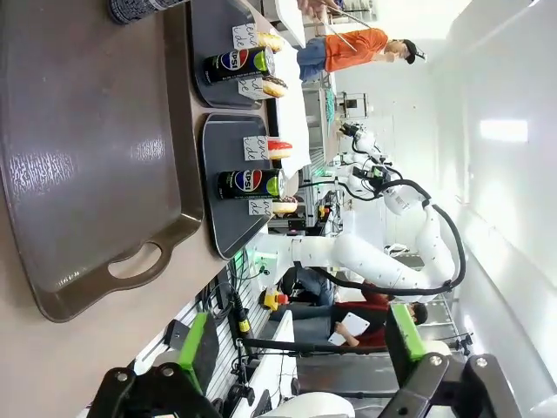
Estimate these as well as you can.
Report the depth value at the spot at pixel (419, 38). Around 3624 mm.
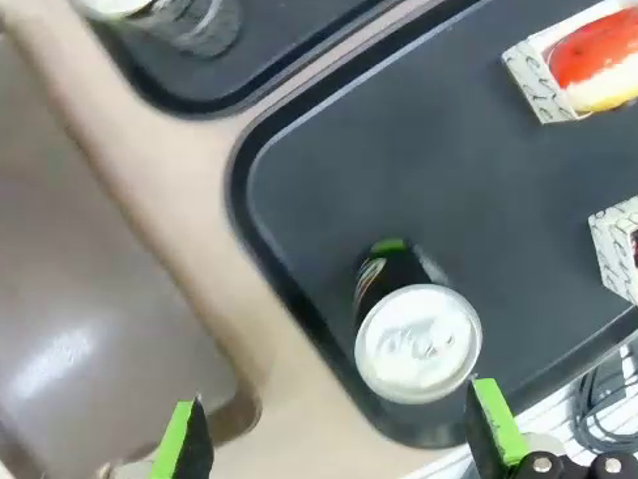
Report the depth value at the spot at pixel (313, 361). Around 324 mm.
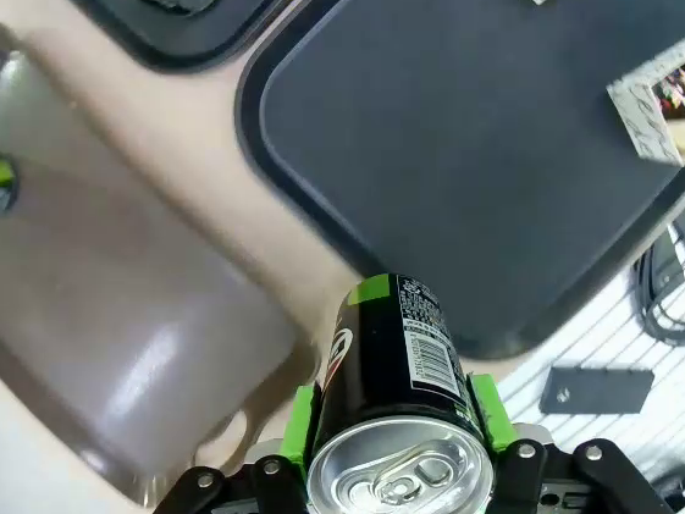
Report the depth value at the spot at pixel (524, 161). Around 262 mm.
